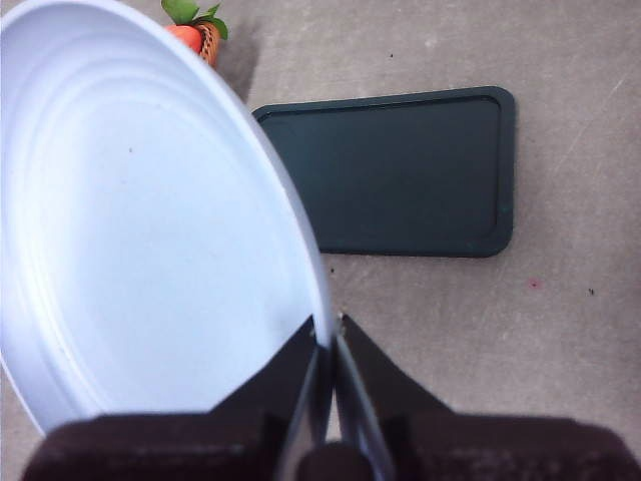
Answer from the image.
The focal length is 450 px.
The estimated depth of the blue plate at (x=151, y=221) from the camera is 17.3 centimetres.
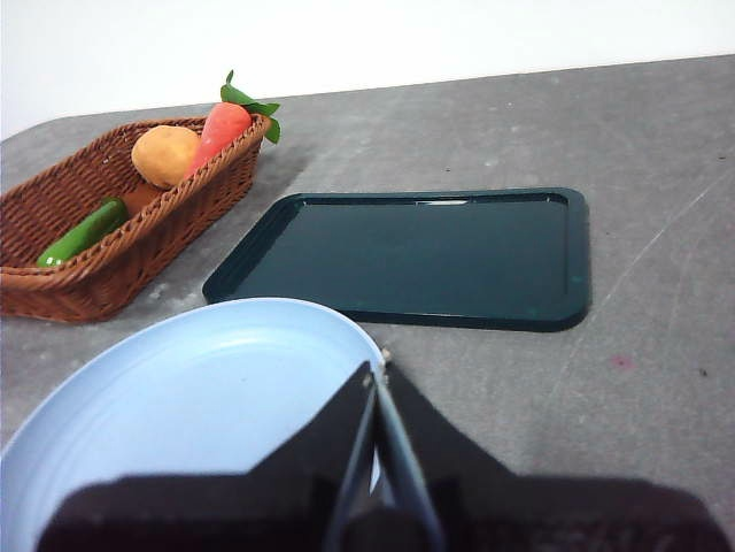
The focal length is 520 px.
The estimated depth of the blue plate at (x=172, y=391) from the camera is 30.7 centimetres.
